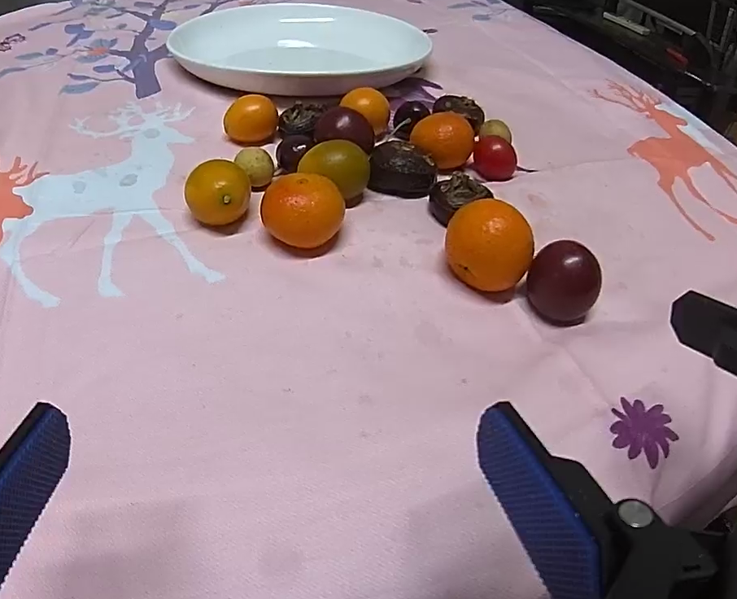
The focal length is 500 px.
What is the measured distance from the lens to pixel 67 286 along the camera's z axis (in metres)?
0.222

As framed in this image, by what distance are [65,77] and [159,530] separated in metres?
0.469

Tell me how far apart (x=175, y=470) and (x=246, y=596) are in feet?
0.180

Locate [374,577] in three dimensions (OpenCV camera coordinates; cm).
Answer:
(0.6, 8.9, 14.4)

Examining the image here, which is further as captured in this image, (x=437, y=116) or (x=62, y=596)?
(x=437, y=116)

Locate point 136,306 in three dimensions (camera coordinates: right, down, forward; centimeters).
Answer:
(-10.9, 0.4, 21.9)

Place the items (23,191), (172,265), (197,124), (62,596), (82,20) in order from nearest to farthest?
1. (62,596)
2. (172,265)
3. (23,191)
4. (197,124)
5. (82,20)

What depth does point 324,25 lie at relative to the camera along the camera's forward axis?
512 mm

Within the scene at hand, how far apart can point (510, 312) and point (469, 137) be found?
135 millimetres

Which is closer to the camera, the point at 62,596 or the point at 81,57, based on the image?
the point at 62,596

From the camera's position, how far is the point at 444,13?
24.61 inches

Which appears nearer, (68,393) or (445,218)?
(68,393)

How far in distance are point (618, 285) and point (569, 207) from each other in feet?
0.236

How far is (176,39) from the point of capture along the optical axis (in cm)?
41.5

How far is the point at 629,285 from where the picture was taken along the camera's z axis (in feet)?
0.860

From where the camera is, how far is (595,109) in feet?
1.424

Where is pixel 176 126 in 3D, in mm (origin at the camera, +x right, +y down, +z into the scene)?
(-144, -132, 345)

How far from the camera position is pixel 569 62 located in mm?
521

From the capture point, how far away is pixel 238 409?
0.188 m

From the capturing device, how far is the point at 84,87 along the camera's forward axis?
0.392 meters

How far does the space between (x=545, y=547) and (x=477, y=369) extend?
13.3 centimetres

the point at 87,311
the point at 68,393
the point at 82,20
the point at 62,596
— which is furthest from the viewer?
the point at 82,20
